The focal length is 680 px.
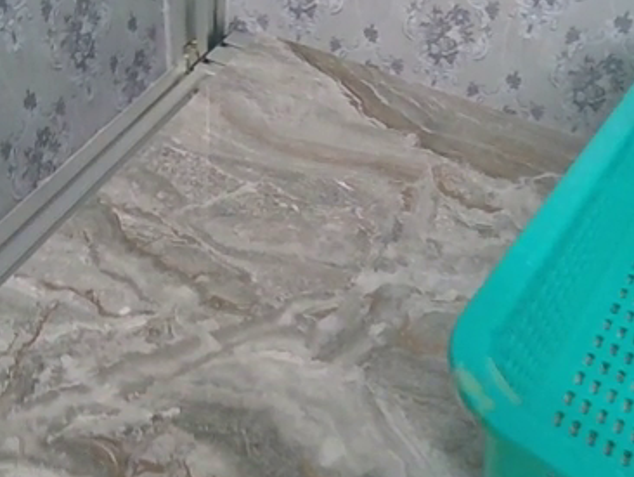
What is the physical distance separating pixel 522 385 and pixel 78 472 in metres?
0.199

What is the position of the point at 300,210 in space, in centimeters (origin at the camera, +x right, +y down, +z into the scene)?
(-0.9, -1.6, 40.5)

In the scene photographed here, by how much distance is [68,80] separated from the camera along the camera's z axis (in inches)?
18.40

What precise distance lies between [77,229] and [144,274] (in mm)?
49

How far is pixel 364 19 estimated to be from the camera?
0.536m

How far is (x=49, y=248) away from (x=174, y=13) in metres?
0.264

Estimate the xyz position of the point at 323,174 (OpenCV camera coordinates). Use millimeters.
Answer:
(5, -39, 432)

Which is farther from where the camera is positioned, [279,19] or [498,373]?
[279,19]

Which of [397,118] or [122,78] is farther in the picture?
[122,78]

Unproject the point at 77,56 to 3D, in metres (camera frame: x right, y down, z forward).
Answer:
(-0.154, -0.117, 0.468)

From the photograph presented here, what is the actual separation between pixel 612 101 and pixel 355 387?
0.320 m

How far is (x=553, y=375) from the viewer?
330 mm

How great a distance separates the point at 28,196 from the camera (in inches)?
17.58

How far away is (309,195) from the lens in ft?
1.361

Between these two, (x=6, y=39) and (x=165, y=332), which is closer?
(x=165, y=332)

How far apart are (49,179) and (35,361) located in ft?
0.628

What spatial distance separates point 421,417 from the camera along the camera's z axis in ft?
1.012

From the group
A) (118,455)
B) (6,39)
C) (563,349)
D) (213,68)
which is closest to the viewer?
(118,455)

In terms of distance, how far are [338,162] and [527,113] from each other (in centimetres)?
18.0

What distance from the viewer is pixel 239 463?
11.20 inches

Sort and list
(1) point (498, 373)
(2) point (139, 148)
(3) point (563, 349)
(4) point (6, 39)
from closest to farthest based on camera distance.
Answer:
(1) point (498, 373), (3) point (563, 349), (4) point (6, 39), (2) point (139, 148)

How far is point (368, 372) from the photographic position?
12.81 inches

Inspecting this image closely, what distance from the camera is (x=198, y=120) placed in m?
0.457
